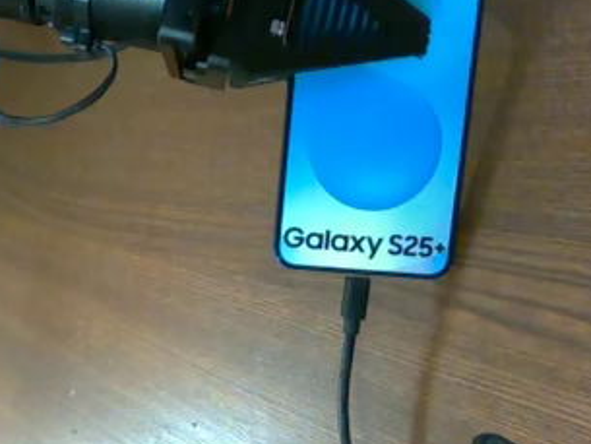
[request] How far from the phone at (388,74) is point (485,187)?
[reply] 0.065m.
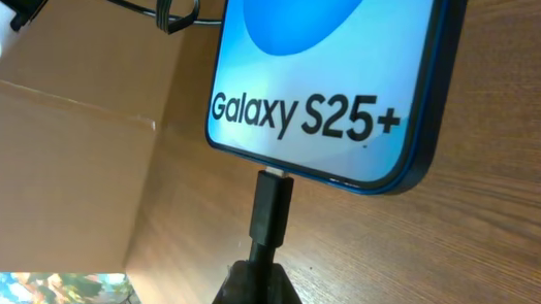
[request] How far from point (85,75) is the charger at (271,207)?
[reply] 0.801m.
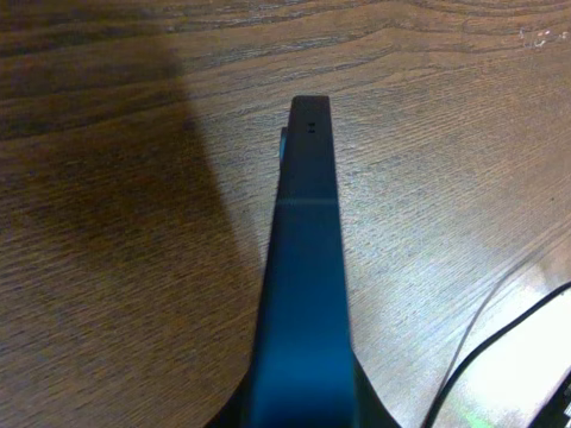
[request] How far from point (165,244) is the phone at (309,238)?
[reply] 0.057m.
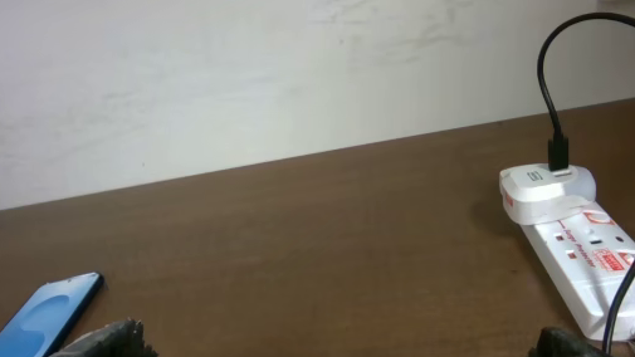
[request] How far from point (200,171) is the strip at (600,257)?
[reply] 0.560m.
